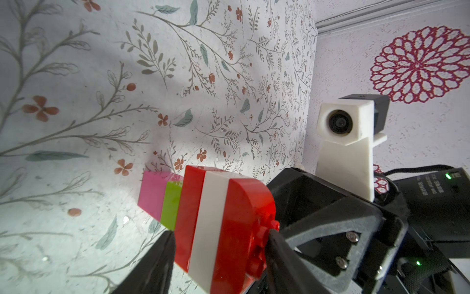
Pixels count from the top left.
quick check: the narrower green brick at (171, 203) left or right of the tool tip left
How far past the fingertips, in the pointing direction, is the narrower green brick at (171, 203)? 26 mm
